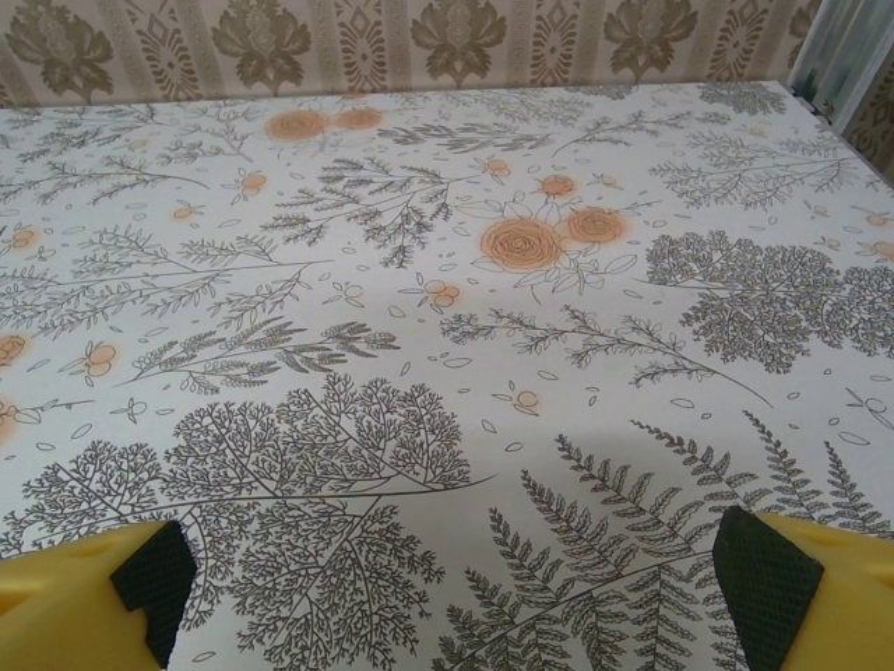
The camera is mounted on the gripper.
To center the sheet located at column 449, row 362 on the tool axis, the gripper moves 0.1 centimetres to the left and 3.2 centimetres down.
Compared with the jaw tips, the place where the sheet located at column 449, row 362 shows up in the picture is higher.
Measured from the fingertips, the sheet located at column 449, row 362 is 13.0 centimetres away.
